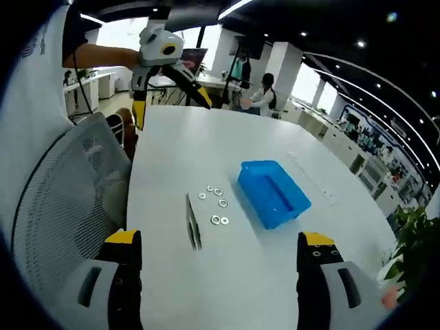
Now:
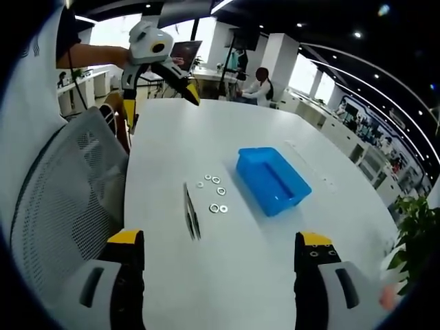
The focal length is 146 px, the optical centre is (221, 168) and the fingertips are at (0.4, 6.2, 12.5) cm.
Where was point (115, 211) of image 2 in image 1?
[116, 216]
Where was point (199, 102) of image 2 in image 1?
[209, 106]
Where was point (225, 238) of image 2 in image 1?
[225, 250]
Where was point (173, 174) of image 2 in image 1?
[176, 185]
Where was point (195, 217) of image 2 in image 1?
[197, 228]
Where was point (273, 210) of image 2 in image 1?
[273, 223]
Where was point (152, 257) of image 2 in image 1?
[153, 265]
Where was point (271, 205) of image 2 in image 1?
[270, 218]
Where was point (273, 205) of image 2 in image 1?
[272, 217]
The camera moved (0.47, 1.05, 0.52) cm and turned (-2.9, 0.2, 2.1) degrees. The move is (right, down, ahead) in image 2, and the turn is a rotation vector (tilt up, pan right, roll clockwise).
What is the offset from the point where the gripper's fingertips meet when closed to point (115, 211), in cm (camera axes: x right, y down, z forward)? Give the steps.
In image 1: (116, 216)
Lens distortion: too large to triangulate
Depth by eye ≈ 22.5 cm
Right of the camera ≈ -21.2 cm
Down from the camera ≈ 8.6 cm
Offset = (right, down, depth) − fingertips = (-21.2, 8.6, 22.5) − (0.4, 6.2, 12.5) = (-21.6, 2.4, 10.0) cm
Between the fingers? no
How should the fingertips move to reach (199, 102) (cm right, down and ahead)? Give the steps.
In image 1: (209, 106)
Lens distortion: small
With the camera's turn undone = (209, 106) rotated by (2.9, -0.2, -2.1) degrees = (206, 98)
Shift in x = 206 − 199 = 7 px, too small to triangulate
Depth by eye ≈ 27.9 cm
Right of the camera ≈ -4.6 cm
Down from the camera ≈ -13.6 cm
Offset = (right, down, depth) − fingertips = (-4.6, -13.6, 27.9) − (0.4, 6.2, 12.5) = (-5.0, -19.8, 15.4) cm
Between the fingers? no
